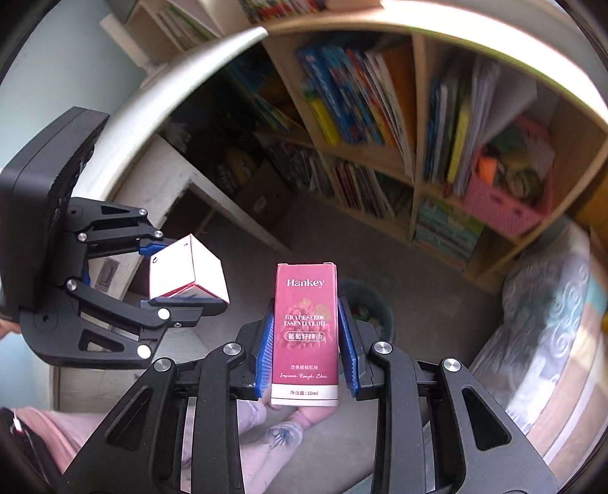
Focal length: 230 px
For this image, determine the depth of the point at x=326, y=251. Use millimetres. Roughly 893 millimetres.
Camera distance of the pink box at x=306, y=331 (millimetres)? Roughly 95 millimetres from the viewpoint.
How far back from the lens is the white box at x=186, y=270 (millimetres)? Roughly 127 millimetres from the viewpoint.
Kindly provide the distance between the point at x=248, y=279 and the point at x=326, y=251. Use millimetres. 351 millimetres or so.
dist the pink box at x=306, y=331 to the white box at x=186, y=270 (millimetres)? Best guess: 82 millimetres.
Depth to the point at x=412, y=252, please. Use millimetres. Close to 785 millimetres.
